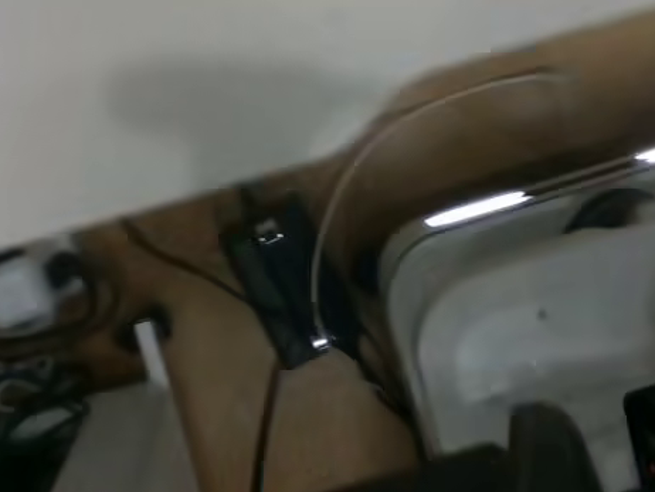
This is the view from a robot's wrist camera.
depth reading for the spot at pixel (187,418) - 0.883 m
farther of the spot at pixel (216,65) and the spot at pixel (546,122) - the spot at pixel (546,122)
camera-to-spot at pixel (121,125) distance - 0.365 m
